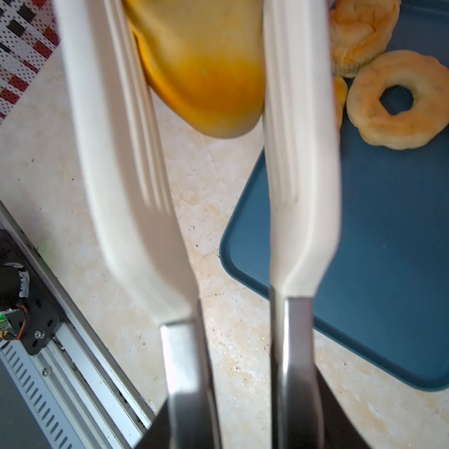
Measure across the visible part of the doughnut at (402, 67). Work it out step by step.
Real size ≈ 10.2 cm
Edge pixels: (391, 148), (410, 51)
Size in pixels = √((410 - 391)² + (148 - 51)²) = 99 px
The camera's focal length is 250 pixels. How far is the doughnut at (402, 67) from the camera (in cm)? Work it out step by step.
Distance from the camera = focal length · real size / size in pixels = 250 · 10.2 / 99 = 25.8 cm
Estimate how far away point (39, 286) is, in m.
0.373
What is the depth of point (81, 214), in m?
0.389
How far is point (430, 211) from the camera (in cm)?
26.7
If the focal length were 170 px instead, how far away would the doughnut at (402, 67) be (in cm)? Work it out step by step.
Distance from the camera = focal length · real size / size in pixels = 170 · 10.2 / 99 = 17.5 cm
